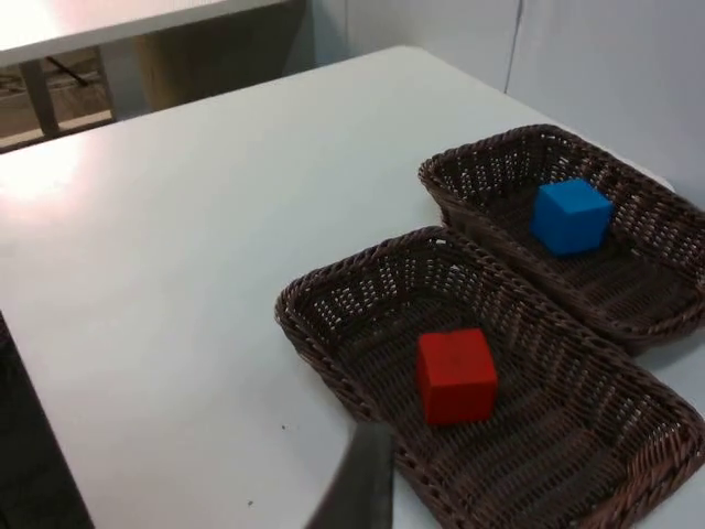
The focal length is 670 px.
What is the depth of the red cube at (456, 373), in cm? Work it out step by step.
Physical span ≈ 6.6 cm
Edge pixels: (452, 332), (462, 421)
Apparent span = √((462 − 452)² + (421 − 332)²) = 90 px
Distance = focal length × physical span / apparent span = 670 × 6.6 / 90 = 49.1 cm
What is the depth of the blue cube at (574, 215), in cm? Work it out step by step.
Physical span ≈ 7.4 cm
Edge pixels: (531, 224), (611, 209)
Apparent span = √((611 − 531)² + (224 − 209)²) = 81 px
Distance = focal length × physical span / apparent span = 670 × 7.4 / 81 = 61.2 cm
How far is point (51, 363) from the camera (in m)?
0.560
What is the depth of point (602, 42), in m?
0.789
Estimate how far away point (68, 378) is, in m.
0.548
